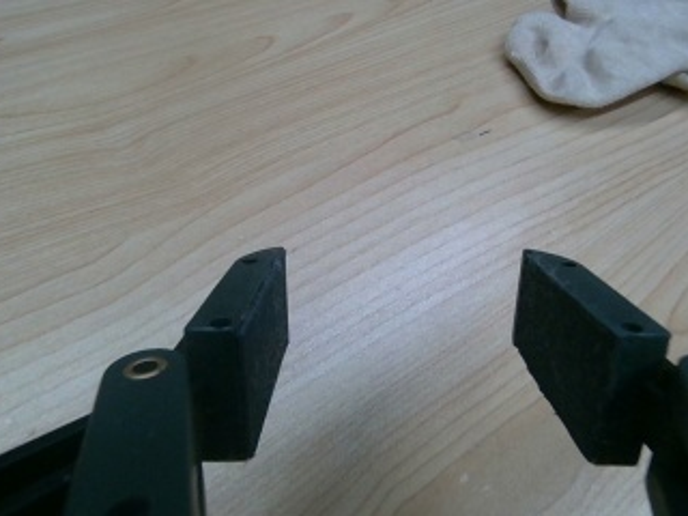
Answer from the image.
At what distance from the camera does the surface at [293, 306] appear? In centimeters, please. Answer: 15.5 centimeters
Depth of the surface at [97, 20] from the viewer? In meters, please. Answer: 0.250 meters
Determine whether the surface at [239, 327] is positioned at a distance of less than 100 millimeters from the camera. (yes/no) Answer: yes
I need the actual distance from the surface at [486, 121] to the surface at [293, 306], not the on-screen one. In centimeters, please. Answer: 12.9 centimeters
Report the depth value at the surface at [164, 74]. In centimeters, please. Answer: 22.5 centimeters
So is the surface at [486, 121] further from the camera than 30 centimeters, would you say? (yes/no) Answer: no
